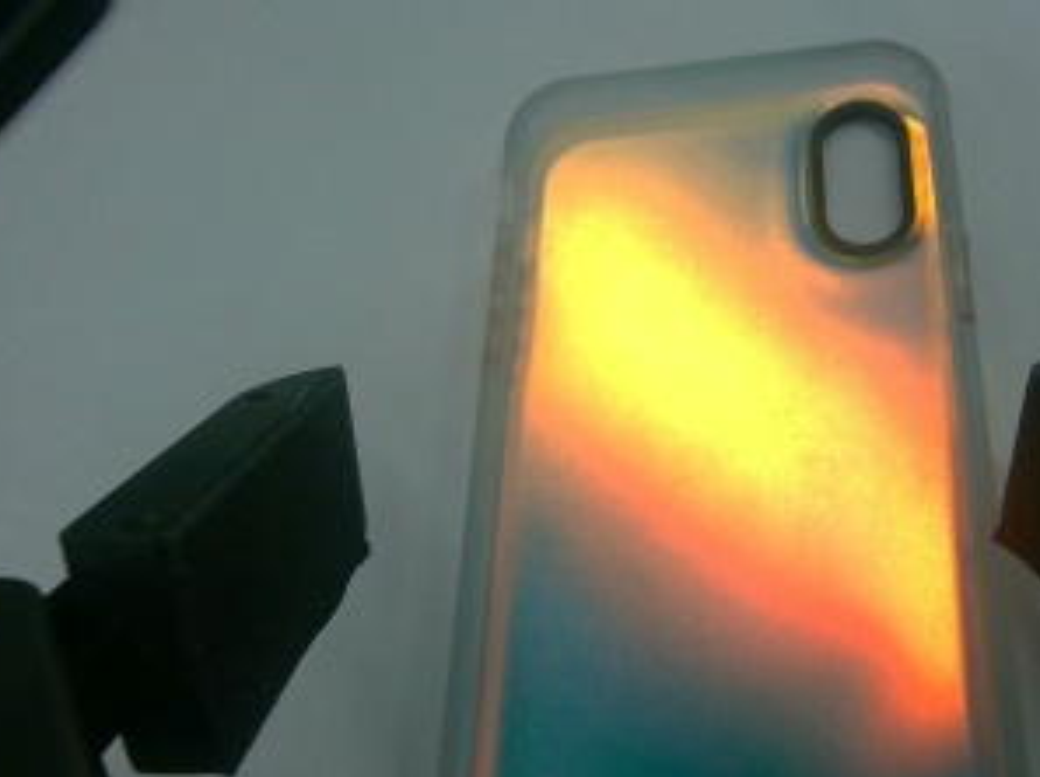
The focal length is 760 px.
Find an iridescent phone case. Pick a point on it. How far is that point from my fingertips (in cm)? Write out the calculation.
Where the fingertips would meet: pixel (689, 463), depth ≈ 11.2 cm
Iridescent phone case: pixel (726, 677), depth ≈ 10.0 cm
Forward = object depth - fingertip depth = 10.0 - 11.2 = -1.2 cm
Right of the fingertips ≈ 0.4 cm
Down from the fingertips ≈ 2.7 cm
Distance = √(forward² + right² + down²) = √((-1.2)² + 0.4² + 2.7²) = 3.0 cm
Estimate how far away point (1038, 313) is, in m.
0.119
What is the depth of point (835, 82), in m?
0.141
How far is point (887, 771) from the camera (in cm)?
8.8
